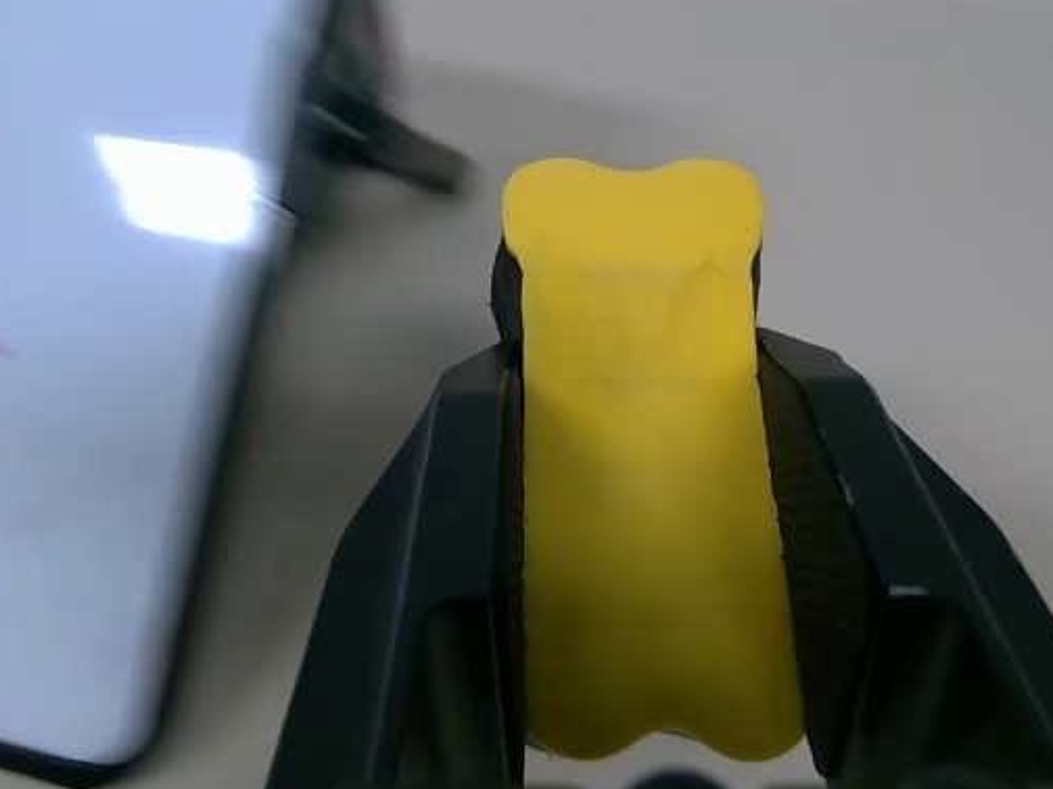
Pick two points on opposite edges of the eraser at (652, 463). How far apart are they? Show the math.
Physical span ≈ 6.1 cm
Endpoints: (639, 170), (665, 731)
Apparent span = √((665 − 639)² + (731 − 170)²) = 562 px
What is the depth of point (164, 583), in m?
0.14
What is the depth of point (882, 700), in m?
0.07
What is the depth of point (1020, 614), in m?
0.06
